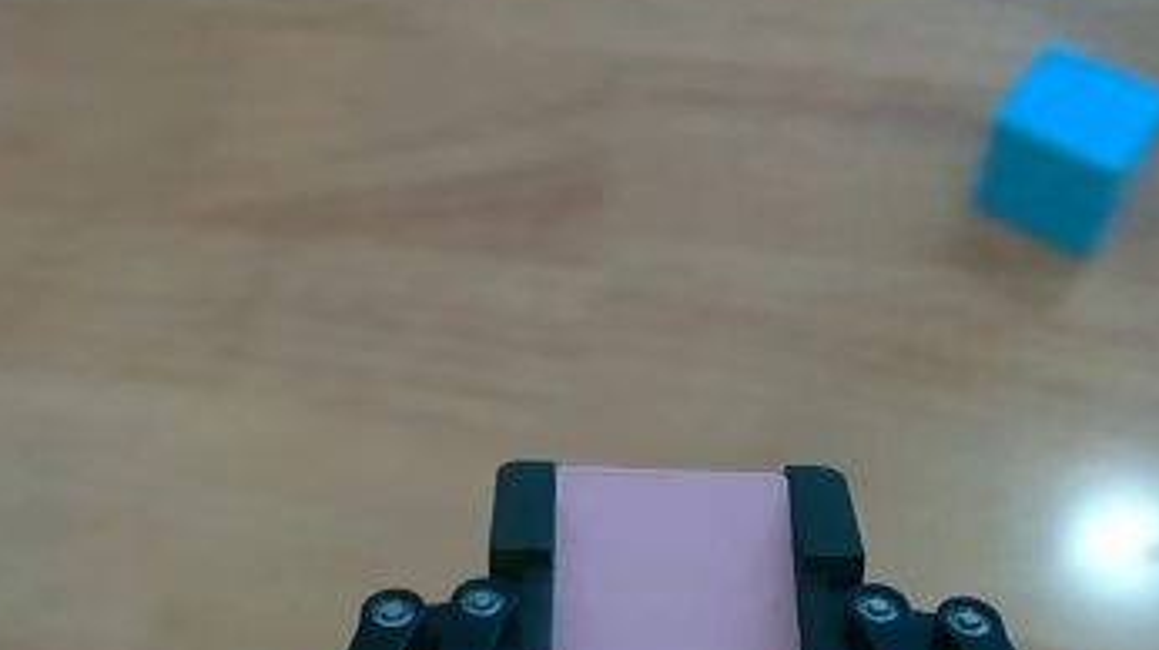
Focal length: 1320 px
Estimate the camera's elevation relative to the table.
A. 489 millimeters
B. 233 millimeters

B. 233 millimeters

